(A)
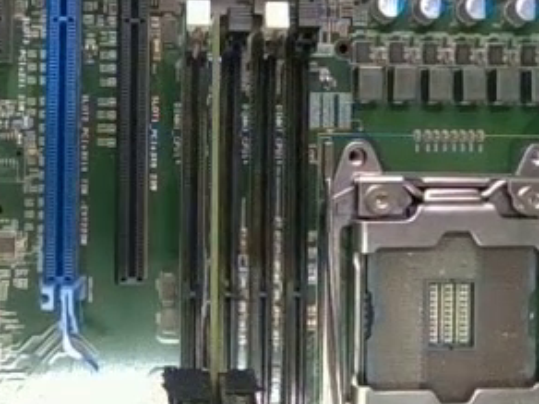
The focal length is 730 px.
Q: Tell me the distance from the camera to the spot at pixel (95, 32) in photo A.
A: 208 mm
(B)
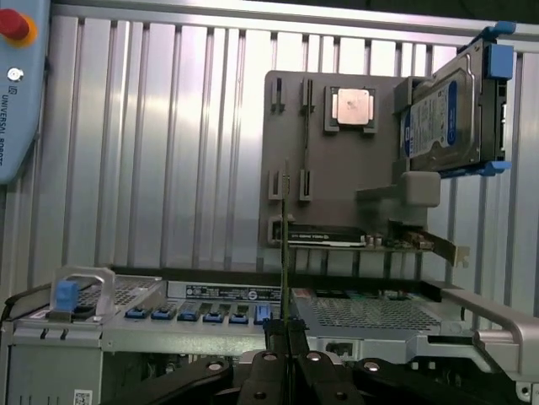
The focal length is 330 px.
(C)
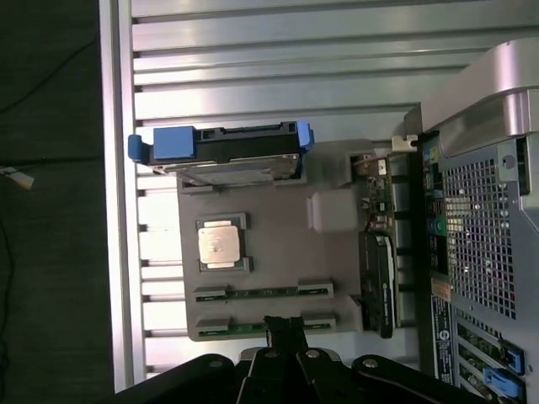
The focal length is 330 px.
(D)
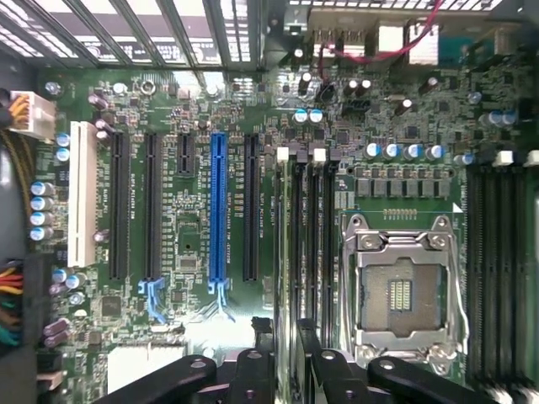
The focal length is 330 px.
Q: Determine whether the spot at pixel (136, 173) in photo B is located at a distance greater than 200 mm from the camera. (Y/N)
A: Y
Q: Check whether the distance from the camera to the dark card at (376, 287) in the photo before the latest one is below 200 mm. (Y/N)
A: N
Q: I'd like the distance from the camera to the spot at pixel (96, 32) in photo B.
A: 403 mm
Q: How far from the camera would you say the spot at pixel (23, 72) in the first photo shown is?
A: 206 mm
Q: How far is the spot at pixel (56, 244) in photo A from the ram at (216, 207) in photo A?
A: 48 mm
